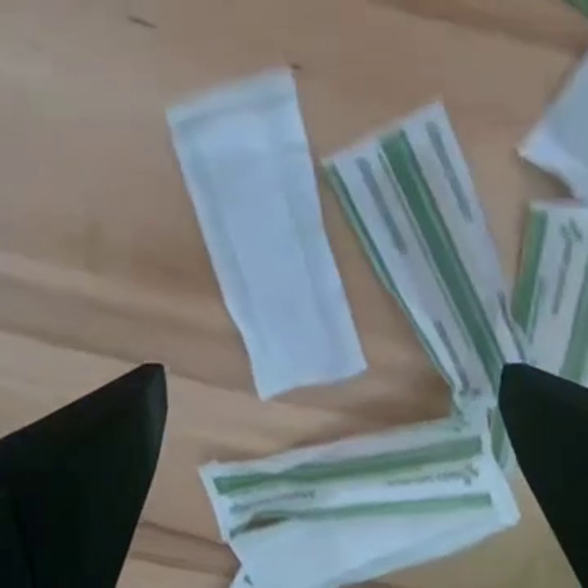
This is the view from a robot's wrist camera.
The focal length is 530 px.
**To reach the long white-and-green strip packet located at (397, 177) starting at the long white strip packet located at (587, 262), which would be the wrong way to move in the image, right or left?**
Right

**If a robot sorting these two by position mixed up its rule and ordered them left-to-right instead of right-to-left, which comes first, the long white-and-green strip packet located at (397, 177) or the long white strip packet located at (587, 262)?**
The long white-and-green strip packet

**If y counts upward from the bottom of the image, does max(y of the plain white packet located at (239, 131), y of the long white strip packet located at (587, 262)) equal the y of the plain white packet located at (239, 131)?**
Yes

